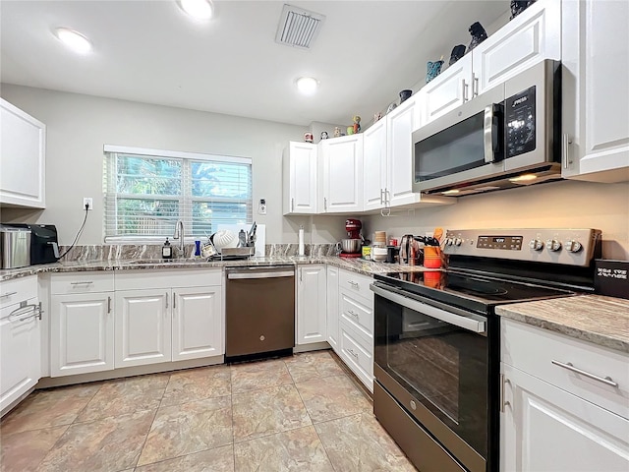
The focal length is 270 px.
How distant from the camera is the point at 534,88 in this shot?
110cm

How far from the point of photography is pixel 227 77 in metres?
2.28

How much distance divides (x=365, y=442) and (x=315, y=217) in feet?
7.19

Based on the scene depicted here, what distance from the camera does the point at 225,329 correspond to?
2371 mm

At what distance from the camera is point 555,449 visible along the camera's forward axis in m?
0.80

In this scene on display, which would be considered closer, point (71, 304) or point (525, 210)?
point (525, 210)

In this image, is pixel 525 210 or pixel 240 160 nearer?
pixel 525 210

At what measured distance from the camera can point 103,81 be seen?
2336 millimetres

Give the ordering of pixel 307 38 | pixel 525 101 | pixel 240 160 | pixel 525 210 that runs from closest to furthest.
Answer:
pixel 525 101, pixel 525 210, pixel 307 38, pixel 240 160

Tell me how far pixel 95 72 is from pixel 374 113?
8.28ft

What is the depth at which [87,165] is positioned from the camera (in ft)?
8.45

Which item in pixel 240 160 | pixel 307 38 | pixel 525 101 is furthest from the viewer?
pixel 240 160

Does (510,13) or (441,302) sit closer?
(441,302)

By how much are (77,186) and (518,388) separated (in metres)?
3.44

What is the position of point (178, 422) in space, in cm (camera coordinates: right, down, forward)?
(-82, 112, 165)

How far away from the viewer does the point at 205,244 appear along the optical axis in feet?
9.25

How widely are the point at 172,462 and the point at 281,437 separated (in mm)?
547

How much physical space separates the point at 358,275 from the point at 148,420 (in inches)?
62.9

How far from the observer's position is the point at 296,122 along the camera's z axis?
316 cm

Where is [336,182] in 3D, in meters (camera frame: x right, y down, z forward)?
(0.22, -0.54, 2.78)

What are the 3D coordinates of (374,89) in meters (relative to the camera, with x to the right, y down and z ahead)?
(0.54, -1.31, 2.47)

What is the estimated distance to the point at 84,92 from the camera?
99.9 inches

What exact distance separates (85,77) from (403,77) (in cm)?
263
